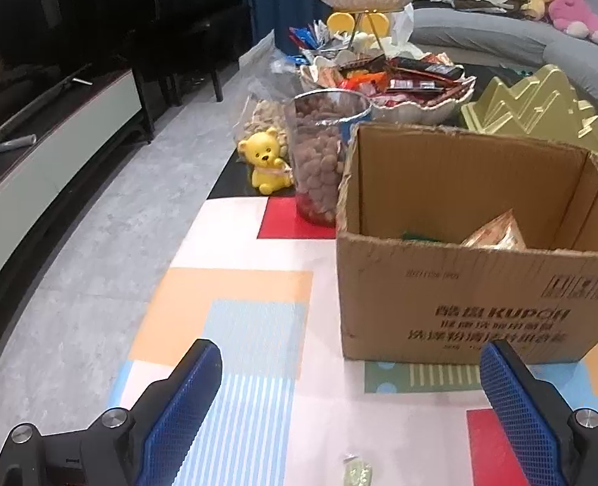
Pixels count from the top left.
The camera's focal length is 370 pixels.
Determine whether the pale candy at (356, 476) is positioned at a distance of less than 5 inches from the camera. Answer: no
Determine whether the spot at (96, 25) is positioned at a distance of less than 32 inches from the camera. Answer: no
Determine whether the cardboard box at (486, 293) is positioned at a distance of less than 10 inches from the camera. Answer: yes
Determine whether the patterned mat at (236, 316) is positioned at a distance of less than 18 inches from the camera. Answer: yes
Determine whether the spot at (533, 235) is positioned at a distance of less than 24 inches from the camera. Answer: yes
Determine whether the spot at (56, 288) is positioned at a distance of less than 20 inches from the camera. Answer: no
